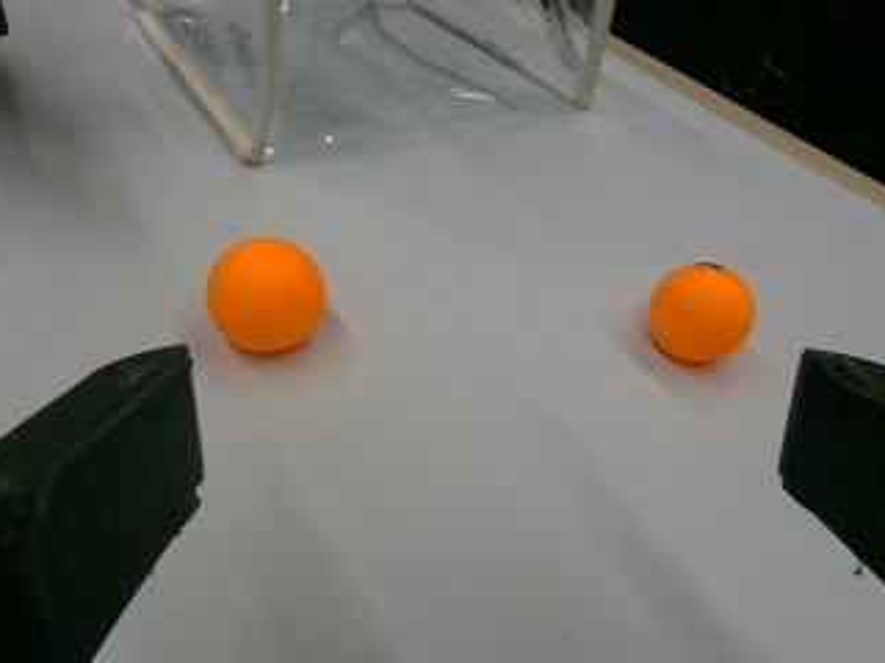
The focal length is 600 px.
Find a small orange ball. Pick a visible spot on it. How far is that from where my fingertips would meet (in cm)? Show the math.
Where the fingertips would meet: pixel (486, 365), depth ≈ 11.2 cm
Small orange ball: pixel (701, 310), depth ≈ 22.5 cm
Ahead = object depth - fingertip depth = 22.5 - 11.2 = 11.3 cm
Right of the fingertips ≈ 9.0 cm
Down from the fingertips ≈ -1.4 cm
Distance = √(ahead² + right² + down²) = √(11.3² + 9.0² + (-1.4)²) = 14.5 cm
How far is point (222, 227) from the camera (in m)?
0.259
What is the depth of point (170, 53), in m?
0.356
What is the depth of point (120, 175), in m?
0.274
